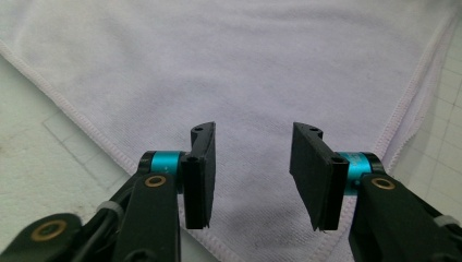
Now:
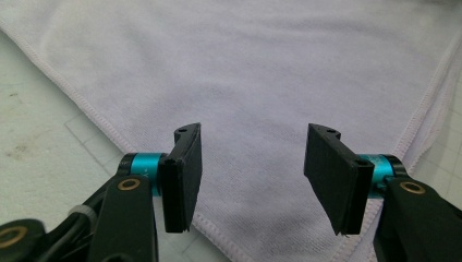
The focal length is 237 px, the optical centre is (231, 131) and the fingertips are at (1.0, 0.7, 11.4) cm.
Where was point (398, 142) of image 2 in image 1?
[383, 130]
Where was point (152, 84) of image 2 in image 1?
[132, 79]
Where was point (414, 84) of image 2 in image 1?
[400, 72]
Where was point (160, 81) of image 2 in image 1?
[141, 75]
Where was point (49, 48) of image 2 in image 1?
[23, 44]
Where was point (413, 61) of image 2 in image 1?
[399, 49]
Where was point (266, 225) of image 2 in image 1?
[250, 219]
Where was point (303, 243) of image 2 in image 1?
[287, 236]
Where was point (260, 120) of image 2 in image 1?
[245, 112]
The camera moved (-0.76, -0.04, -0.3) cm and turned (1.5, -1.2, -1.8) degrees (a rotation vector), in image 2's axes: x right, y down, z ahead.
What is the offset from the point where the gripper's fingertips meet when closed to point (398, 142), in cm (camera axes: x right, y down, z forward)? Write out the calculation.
Same point in image 1: (383, 130)
Lens distortion: small
With the camera's turn undone = (383, 130) rotated by (-1.5, 1.2, 1.8) degrees = (390, 141)
Parallax in x = 390 - 398 = -8 px, too small to triangulate
Depth ~ 15.8 cm
Right of the camera = (x - centre x) * depth / focal length = (398 - 231) * 15.8 / 237 = 11.1 cm
Down from the camera = (y - centre y) * depth / focal length = (142 - 131) * 15.8 / 237 = 0.7 cm
Offset = (right, down, depth) - fingertips = (11.1, 0.7, 15.8) - (1.0, 0.7, 11.4) = (10.1, 0.0, 4.4) cm
Is that point where the fingertips would close? no
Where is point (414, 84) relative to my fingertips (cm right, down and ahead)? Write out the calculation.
Same point in image 1: (400, 72)
Lens distortion: small
With the camera's turn undone = (400, 72) rotated by (-1.5, 1.2, 1.8) degrees = (408, 83)
Parallax in x = 408 - 414 = -6 px, too small to triangulate
Depth ~ 19.1 cm
Right of the camera ~ 14.9 cm
Down from the camera ~ -3.8 cm
Offset = (right, down, depth) - fingertips = (14.9, -3.8, 19.1) - (1.0, 0.7, 11.4) = (13.9, -4.5, 7.7) cm
Is that point where the fingertips would close? no
